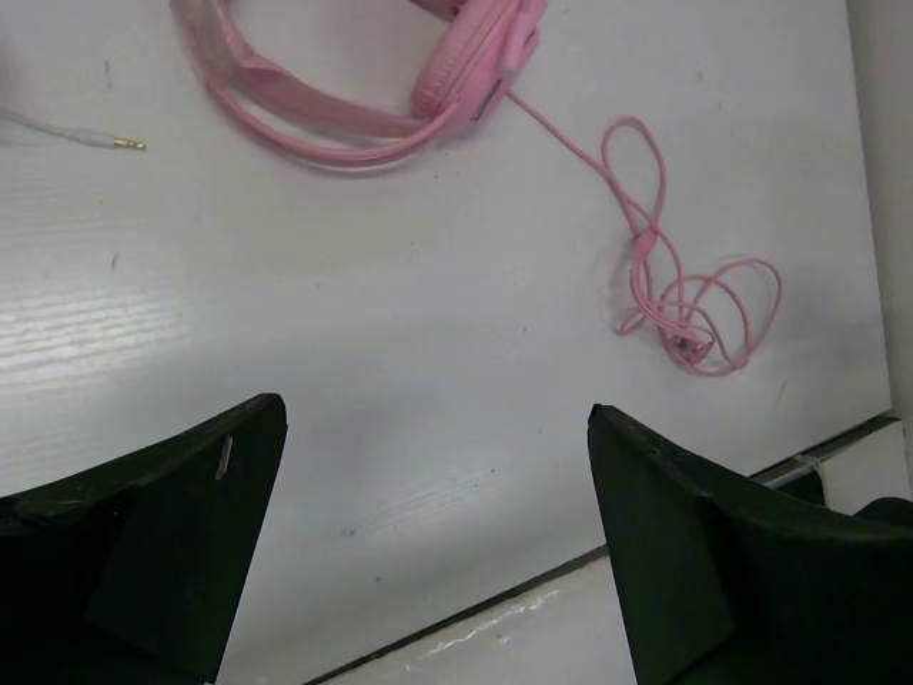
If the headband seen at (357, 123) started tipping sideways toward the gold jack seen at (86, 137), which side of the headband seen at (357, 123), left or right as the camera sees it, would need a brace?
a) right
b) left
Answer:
b
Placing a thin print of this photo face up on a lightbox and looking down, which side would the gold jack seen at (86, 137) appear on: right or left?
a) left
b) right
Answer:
a
